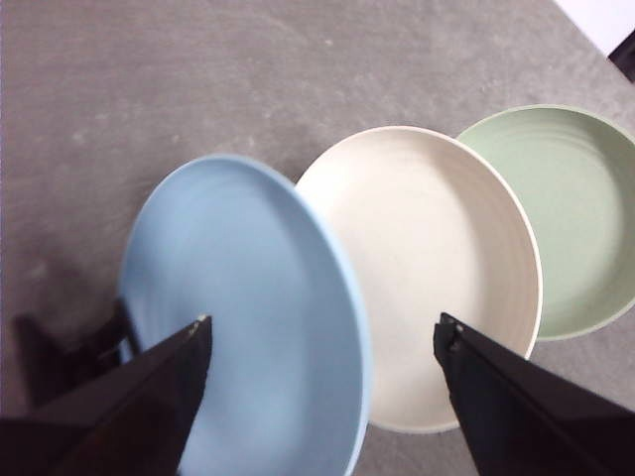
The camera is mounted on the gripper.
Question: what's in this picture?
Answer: a blue, a cream and a pale green dish sit on a dark grey surface, with dark gripper parts showing at the bottom.

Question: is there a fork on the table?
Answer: no, there's no fork in view.

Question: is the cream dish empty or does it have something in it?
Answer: it's empty.

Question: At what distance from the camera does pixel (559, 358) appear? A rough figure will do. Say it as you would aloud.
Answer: Eighteen inches.

